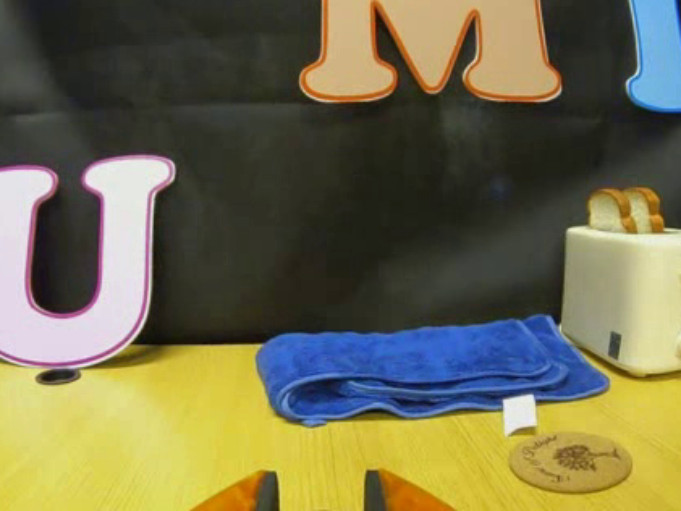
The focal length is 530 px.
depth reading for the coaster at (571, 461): 31.1 cm
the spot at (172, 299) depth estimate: 64.0 cm
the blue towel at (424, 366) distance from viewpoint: 49.0 cm
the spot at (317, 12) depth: 59.0 cm
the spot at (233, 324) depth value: 65.5 cm
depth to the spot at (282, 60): 59.8 cm
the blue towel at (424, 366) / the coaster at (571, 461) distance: 20.1 cm
